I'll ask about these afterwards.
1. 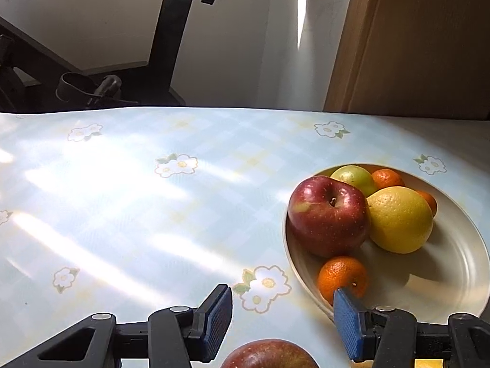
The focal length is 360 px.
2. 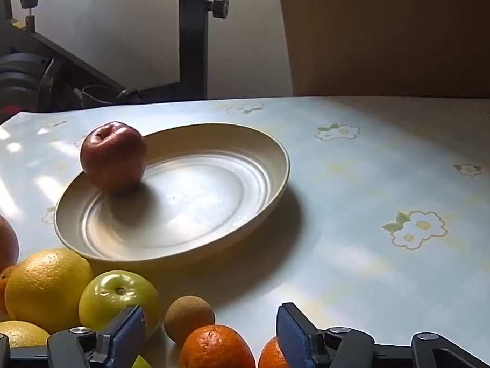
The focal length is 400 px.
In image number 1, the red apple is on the right.
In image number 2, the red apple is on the left.
